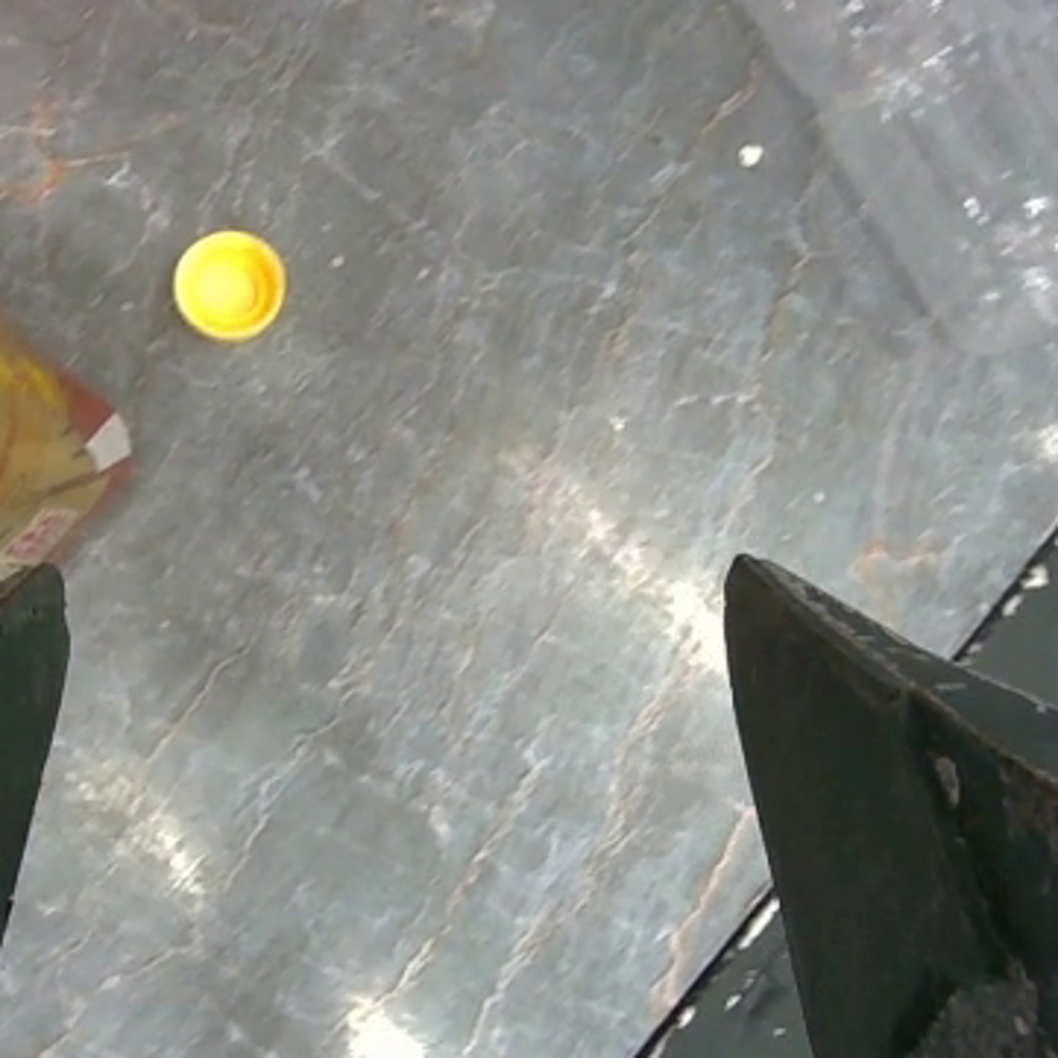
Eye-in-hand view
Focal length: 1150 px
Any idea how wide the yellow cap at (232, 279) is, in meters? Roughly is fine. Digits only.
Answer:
0.03
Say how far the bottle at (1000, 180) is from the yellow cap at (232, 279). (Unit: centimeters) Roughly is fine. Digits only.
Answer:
21
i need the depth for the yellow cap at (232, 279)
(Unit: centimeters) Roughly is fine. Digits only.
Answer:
33
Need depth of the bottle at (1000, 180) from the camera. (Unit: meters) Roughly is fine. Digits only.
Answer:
0.31
